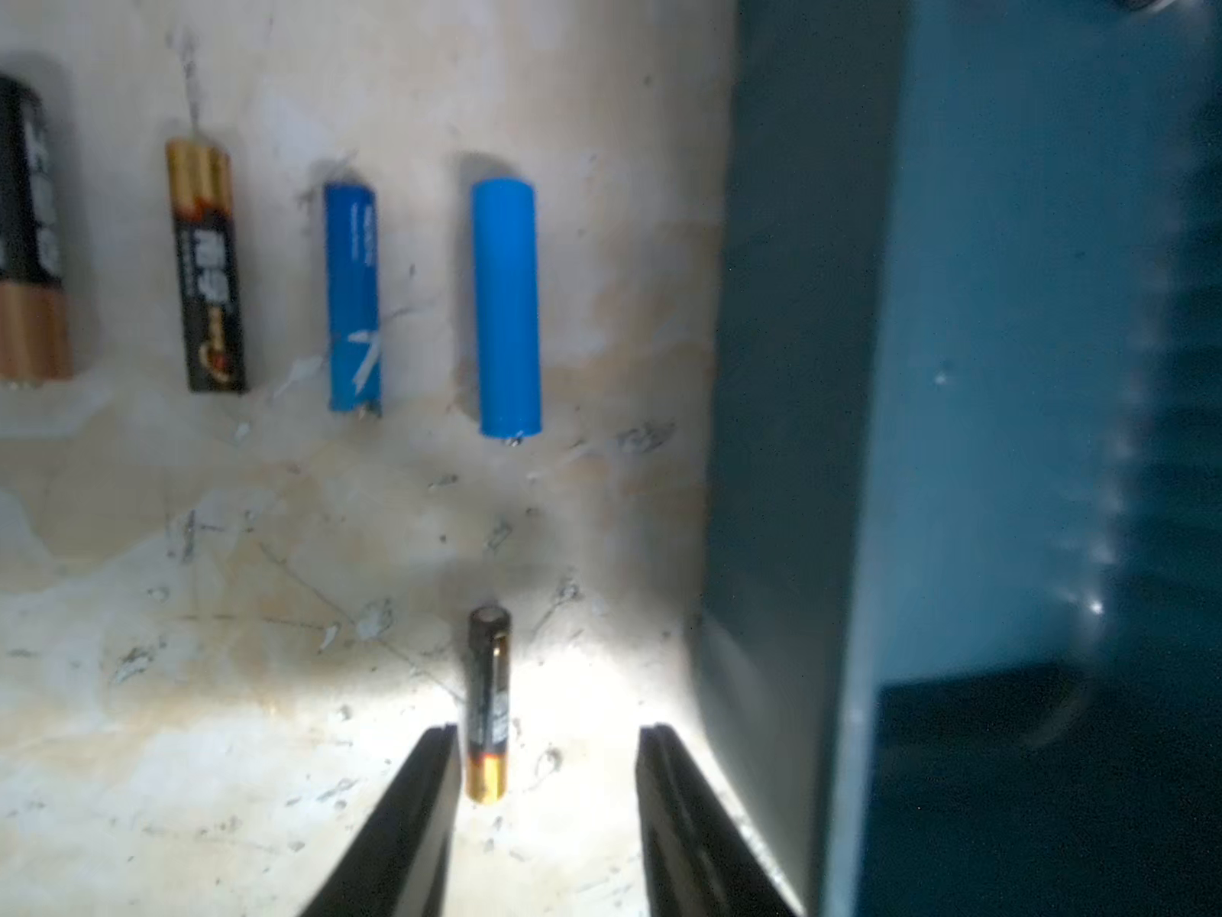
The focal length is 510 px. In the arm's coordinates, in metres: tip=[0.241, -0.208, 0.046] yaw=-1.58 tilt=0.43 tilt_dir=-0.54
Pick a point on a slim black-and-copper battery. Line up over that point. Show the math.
Slim black-and-copper battery: at (489, 708)
Spot straight below the gripper: (532, 657)
Error right in the picture ≈ -0.012 m
Error up in the picture ≈ -0.006 m
Picture right, in the arm's axes = (cos(yaw), sin(yaw)) = (cos(-1.58), sin(-1.58)) = (-0.009, -1.000)
Picture up, in the arm's axes = (-sin(yaw), cos(yaw)) = (1.000, -0.009)
Move = error right * picture right + error up * picture up = -0.012 * (-0.009, -1.000) + (-0.006) * (1.000, -0.009) = (-0.006, 0.012) m
Target = tip + move = (0.241, -0.208) + (-0.006, 0.012) = (0.235, -0.196) m
Distance to move = sqrt((-0.006)^2 + 0.012^2) = 0.013 m
Lined up before moving (within 0.02 m)? 0.013 < 0.02, so yes
